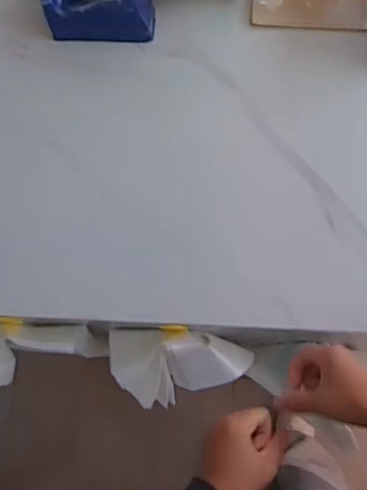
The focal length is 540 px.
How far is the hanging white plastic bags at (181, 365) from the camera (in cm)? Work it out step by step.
Edge pixels: (109, 361), (253, 361)
Real span ≈ 18.9 cm
Span in the image = 253 - 109 = 144 px
Depth = focal length * real span / span in the image = 540 * 18.9 / 144 = 70.9 cm
